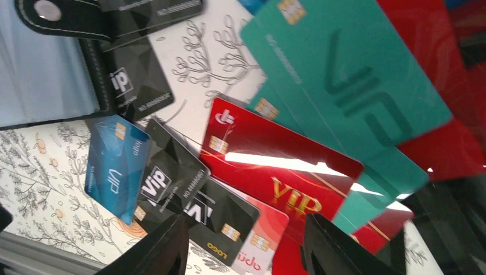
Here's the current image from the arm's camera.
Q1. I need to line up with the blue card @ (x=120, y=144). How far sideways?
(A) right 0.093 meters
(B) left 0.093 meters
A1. B

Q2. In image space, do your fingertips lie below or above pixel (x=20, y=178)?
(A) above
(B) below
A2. B

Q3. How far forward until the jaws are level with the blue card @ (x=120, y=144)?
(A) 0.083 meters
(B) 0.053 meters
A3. A

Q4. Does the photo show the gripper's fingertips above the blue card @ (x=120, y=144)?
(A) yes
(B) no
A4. B

